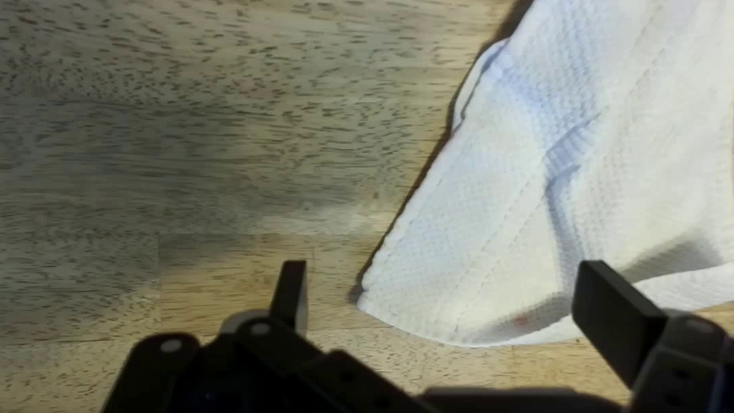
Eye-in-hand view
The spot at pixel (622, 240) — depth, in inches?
about 12.6 in
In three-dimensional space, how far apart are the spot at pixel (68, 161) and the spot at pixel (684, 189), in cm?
about 34.7 cm
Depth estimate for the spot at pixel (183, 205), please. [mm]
about 242 mm
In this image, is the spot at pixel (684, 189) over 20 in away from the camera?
no
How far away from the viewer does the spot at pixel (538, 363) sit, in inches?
about 14.0 in
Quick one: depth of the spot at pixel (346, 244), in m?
about 0.275 m
